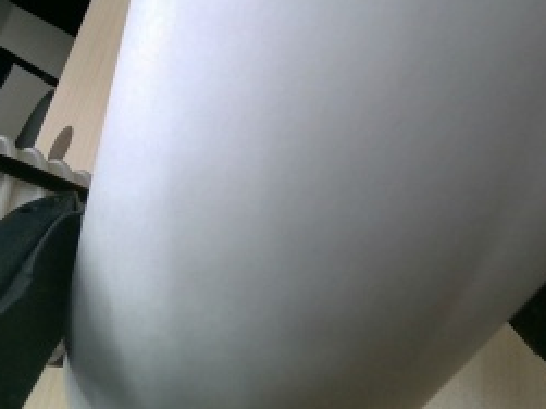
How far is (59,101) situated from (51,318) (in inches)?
19.37

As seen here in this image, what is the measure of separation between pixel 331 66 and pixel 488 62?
15 millimetres

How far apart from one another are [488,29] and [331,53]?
14 mm

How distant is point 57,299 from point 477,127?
0.225ft

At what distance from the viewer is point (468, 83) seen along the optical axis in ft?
0.151

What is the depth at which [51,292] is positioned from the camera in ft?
0.249

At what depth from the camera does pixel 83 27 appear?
1.825ft

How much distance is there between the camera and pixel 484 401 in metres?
0.142

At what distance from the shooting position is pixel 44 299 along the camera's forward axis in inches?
2.90

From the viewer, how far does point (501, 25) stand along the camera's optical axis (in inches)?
1.77

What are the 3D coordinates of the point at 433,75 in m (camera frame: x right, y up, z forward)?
(0.015, 0.012, 0.045)

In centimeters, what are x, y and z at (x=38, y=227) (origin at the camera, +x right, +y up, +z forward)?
(-4.1, -0.4, 7.9)

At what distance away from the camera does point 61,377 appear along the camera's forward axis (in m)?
0.296

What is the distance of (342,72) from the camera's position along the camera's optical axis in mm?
46

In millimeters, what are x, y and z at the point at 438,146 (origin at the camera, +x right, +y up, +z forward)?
(16, 6, 48)

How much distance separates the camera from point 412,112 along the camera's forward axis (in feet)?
0.153
